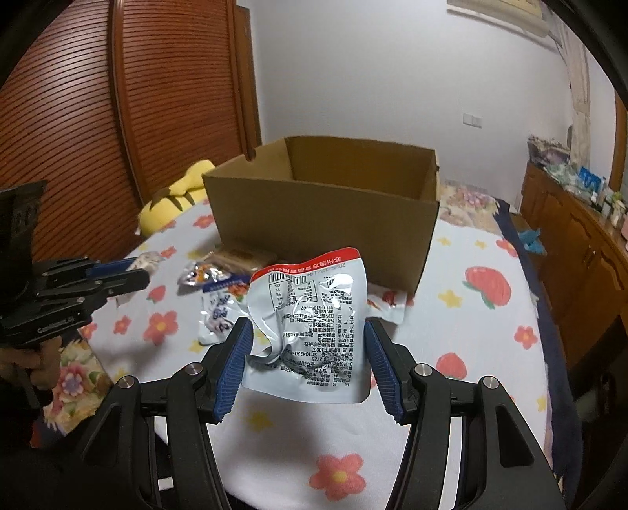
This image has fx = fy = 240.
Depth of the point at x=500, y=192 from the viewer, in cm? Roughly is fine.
157
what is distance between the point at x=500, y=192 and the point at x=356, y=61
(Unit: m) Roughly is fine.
1.66
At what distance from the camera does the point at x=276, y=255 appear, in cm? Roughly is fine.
33
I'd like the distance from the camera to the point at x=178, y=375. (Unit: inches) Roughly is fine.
3
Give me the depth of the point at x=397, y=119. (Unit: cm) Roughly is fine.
164
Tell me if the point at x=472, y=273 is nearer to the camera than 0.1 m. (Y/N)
N.
